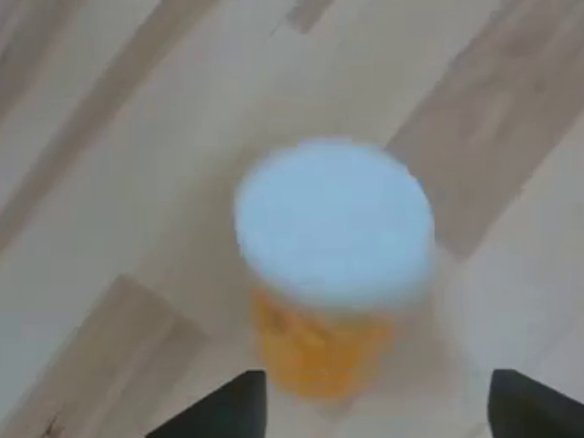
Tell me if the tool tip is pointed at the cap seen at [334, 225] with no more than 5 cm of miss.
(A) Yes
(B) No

A

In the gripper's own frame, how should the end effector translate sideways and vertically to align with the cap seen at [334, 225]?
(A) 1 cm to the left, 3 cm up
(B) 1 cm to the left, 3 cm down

A

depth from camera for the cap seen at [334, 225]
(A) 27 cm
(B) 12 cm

B

